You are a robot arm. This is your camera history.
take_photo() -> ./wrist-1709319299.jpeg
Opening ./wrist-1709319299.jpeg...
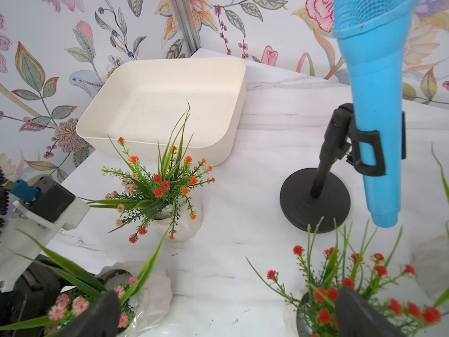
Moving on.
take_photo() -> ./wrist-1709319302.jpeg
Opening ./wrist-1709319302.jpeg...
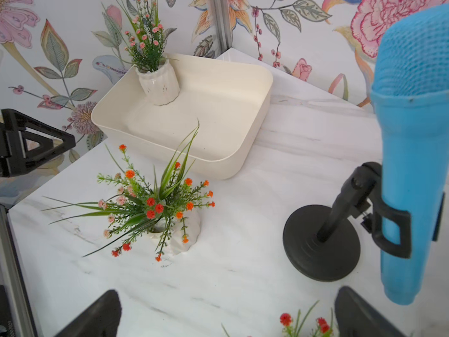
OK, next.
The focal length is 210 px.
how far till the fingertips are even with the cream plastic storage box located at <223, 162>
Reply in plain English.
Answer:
The cream plastic storage box located at <223, 162> lies ahead of the gripper tips, along the gripper axis, by 278 mm.
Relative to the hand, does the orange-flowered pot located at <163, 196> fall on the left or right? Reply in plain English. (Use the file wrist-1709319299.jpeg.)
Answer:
With respect to the fingers, the orange-flowered pot located at <163, 196> is located on the left.
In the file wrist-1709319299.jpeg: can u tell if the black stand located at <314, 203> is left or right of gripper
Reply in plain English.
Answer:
To bring the tool in line with the black stand located at <314, 203>, nudge it right.
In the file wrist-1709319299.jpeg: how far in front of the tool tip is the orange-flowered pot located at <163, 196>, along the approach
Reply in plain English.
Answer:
The fingertips would draw even with the orange-flowered pot located at <163, 196> after a forward move of 167 mm.
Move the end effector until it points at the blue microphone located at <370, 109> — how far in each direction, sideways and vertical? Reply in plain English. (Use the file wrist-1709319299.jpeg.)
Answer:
Aligning the claw with the blue microphone located at <370, 109> in the gripper's own frame takes 120 mm right and 60 mm up.
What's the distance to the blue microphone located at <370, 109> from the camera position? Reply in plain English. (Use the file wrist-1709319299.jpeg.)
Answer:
The blue microphone located at <370, 109> appears at a camera distance of 179 mm.
